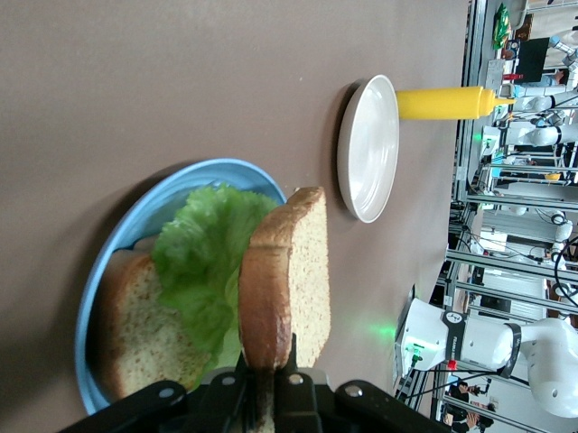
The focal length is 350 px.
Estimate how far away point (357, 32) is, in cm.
45.9
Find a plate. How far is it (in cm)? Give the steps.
Pixel: (368, 144)
Endpoints: (361, 220), (374, 77)
Span in pixels = √((374 - 361)² + (220 - 77)²) = 144 px
True span ≈ 18.9 cm
Distance from the camera = focal length · true span / span in pixels = 350 · 18.9 / 144 = 45.9 cm
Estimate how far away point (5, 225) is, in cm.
15.9
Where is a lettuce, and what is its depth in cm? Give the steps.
Pixel: (200, 248)
Endpoints: (188, 334), (225, 185)
Span in pixels = √((225 - 188)² + (334 - 185)²) = 154 px
True span ≈ 10.7 cm
Distance from the camera = focal length · true span / span in pixels = 350 · 10.7 / 154 = 24.3 cm
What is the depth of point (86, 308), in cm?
18.1
